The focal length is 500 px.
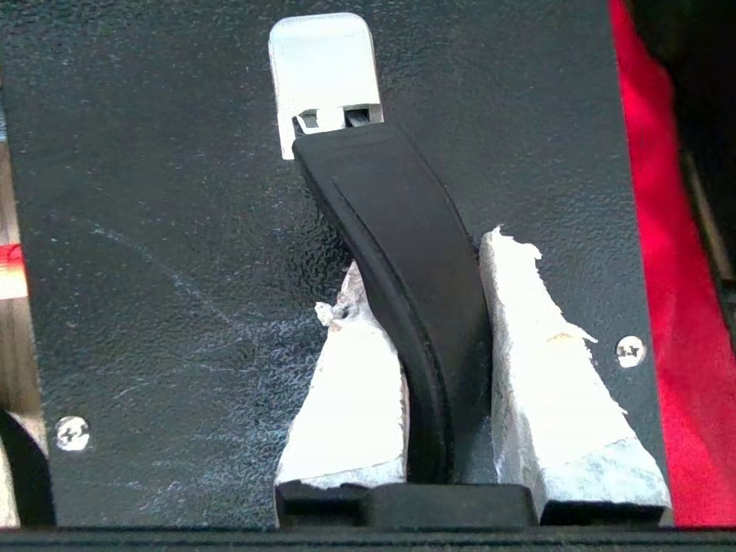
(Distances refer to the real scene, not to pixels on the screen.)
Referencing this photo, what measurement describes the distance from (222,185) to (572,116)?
0.106m

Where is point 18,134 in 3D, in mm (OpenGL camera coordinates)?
(-91, 37, -134)

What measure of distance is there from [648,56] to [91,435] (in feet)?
1.305

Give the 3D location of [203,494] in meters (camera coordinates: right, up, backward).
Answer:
(-0.044, -0.058, -0.134)

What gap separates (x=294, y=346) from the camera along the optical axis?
0.137 metres

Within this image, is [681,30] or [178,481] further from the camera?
[681,30]

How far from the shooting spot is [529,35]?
14.9 cm

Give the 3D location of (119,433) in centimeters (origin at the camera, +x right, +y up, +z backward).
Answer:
(-6.5, -4.1, -13.2)

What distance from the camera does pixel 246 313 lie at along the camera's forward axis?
0.136m

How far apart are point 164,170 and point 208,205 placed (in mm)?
15

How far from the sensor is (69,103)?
0.135 m

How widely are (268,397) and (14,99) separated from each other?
0.102m

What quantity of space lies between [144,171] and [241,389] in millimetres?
64

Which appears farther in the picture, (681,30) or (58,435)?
(681,30)

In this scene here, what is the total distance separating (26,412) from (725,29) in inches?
20.27

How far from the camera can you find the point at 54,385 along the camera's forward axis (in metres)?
0.132

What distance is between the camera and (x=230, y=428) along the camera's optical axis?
135 mm

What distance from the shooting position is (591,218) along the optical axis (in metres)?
0.150

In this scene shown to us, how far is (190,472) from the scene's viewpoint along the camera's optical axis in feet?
0.440

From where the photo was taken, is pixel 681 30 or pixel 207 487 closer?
pixel 207 487

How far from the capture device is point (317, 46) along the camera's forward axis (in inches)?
5.51
